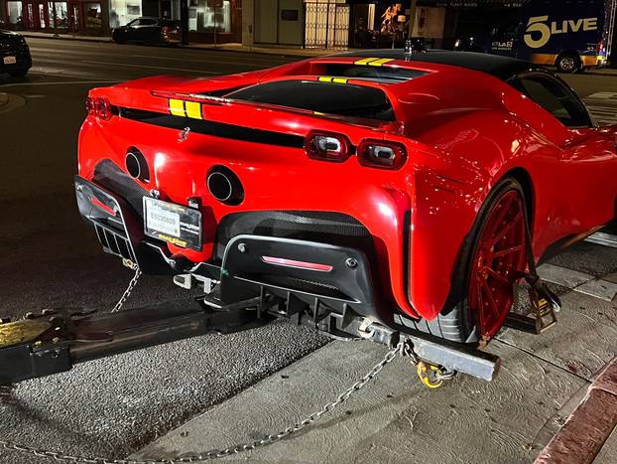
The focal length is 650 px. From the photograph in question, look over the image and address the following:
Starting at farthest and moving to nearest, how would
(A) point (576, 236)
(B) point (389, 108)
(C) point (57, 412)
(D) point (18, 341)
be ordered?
1. (A) point (576, 236)
2. (B) point (389, 108)
3. (C) point (57, 412)
4. (D) point (18, 341)

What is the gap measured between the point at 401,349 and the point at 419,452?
43cm

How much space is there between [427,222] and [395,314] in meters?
0.53

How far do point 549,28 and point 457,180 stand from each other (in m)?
22.2

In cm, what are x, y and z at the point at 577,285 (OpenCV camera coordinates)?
(193, 38, 464)

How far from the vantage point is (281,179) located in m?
2.69

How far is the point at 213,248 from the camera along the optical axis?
296cm

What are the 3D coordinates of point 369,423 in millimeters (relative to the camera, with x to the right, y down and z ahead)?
(276, 866, 2924)

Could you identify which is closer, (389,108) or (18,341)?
(18,341)

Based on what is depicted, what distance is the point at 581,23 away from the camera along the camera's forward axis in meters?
21.7

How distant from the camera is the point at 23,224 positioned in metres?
5.48

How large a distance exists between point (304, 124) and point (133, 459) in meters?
1.51

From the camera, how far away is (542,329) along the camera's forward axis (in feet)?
10.2

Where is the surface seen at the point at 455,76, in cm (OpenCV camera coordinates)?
(77, -81, 338)

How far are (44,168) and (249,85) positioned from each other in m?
4.50

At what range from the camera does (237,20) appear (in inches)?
1452

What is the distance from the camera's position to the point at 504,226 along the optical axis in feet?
10.4

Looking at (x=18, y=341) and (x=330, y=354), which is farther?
(x=330, y=354)

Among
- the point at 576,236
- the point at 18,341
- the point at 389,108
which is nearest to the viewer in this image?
the point at 18,341

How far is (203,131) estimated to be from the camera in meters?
2.94

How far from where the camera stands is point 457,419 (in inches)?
118

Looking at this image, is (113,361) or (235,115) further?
(113,361)

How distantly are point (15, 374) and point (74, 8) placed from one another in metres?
43.5
